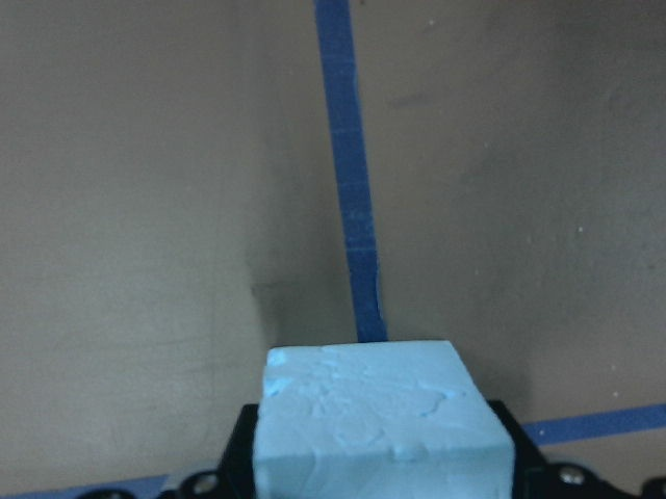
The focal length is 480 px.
Prompt: Pick the farther one: the spot at (13, 85) or the block located at (381, 416). Use a full sentence.
Response: Checking the spot at (13, 85) against the block located at (381, 416), the farther from the camera turns out to be the spot at (13, 85).

Prompt: Estimate depth: the spot at (368, 438). In inches, please. A rough figure will do. Use a full sentence.
Response: The spot at (368, 438) appears at a camera distance of 4 inches.

Prompt: Which of the spot at (491, 312) and the spot at (104, 48) is at the greater distance from the camera? Use a full sentence.
Response: Measured from the camera, the farther of the spot at (491, 312) and the spot at (104, 48) is the spot at (491, 312).

Prompt: How distant is the spot at (210, 191) from the block located at (381, 416) (inches)? A rough figure will do. Use a full sentence.
Response: The estimated distance from the spot at (210, 191) to the block located at (381, 416) is 3 inches.

Prompt: From the spot at (616, 135), how far is the spot at (104, 48) (inches)? A rough figure will do. Use a full sentence.
Response: The direct distance between the spot at (616, 135) and the spot at (104, 48) works out to 6 inches.

